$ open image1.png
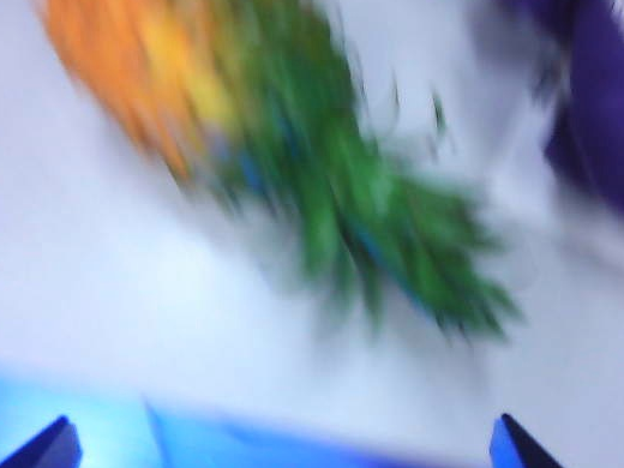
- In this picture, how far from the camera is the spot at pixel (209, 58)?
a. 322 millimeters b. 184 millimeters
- b
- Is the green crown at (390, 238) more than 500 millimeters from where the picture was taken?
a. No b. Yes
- a
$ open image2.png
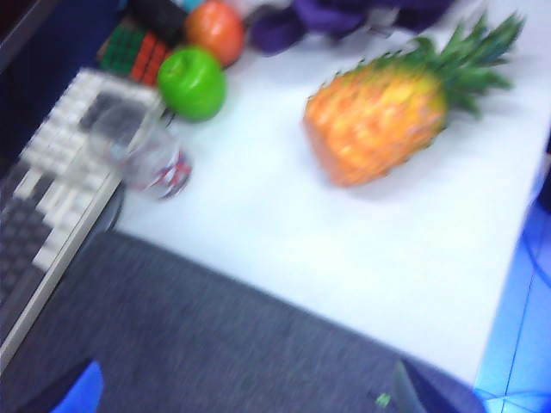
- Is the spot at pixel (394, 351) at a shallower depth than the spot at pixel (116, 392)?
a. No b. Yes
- b
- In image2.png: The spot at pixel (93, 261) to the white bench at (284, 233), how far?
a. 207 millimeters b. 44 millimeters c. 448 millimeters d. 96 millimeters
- a
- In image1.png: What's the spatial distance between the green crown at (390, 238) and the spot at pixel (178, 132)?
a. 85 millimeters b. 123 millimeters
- a
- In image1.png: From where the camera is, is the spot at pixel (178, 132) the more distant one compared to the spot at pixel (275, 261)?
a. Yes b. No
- b
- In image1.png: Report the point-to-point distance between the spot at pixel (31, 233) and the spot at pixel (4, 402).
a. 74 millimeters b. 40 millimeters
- a
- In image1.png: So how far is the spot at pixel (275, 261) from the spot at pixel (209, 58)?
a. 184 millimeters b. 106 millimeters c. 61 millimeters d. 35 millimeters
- b
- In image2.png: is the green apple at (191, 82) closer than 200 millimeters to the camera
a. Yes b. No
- b
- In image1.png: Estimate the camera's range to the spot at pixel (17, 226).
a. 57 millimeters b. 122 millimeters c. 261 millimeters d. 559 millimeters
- c
